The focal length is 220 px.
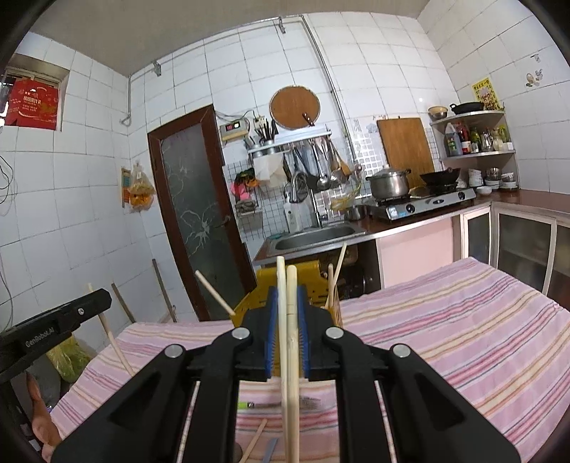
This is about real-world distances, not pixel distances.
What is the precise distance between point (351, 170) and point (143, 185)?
5.235 ft

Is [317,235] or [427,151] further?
[427,151]

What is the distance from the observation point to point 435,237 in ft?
3.457

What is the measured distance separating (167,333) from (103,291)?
0.430 m

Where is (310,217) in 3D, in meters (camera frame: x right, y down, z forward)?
(0.173, -0.114, 1.525)

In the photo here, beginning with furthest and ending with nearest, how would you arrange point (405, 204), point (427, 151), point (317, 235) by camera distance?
1. point (427, 151)
2. point (317, 235)
3. point (405, 204)

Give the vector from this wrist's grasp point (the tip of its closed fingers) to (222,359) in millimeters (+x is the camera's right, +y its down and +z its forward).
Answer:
(-23, 6, -65)

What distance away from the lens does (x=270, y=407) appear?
0.235 meters

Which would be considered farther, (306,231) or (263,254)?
(306,231)

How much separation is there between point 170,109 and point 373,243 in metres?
1.833

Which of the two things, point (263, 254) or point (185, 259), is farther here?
point (185, 259)

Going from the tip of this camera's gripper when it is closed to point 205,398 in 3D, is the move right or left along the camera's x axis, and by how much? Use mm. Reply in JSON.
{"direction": "left", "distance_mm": 24}

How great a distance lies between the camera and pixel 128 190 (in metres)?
1.427

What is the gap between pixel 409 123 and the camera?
4.557ft

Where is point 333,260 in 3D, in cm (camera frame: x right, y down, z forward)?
(24.6, 13.4, 110.6)

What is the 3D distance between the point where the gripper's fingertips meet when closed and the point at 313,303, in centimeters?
22.7

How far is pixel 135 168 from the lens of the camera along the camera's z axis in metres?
1.505

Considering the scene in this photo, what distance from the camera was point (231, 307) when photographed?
1767 millimetres

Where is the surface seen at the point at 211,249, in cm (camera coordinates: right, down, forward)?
(-59.0, 12.6, 167.5)

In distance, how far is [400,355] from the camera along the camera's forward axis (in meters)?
0.063

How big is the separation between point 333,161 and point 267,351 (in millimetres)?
1503

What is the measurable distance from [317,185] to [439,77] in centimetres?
172.8

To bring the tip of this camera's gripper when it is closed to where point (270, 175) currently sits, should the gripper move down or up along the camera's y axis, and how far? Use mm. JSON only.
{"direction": "up", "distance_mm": 411}

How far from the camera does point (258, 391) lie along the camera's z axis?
27.1cm

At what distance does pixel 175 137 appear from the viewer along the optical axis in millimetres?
1514

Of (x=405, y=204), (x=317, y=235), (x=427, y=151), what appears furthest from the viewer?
(x=427, y=151)

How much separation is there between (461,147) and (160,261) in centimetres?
270.1
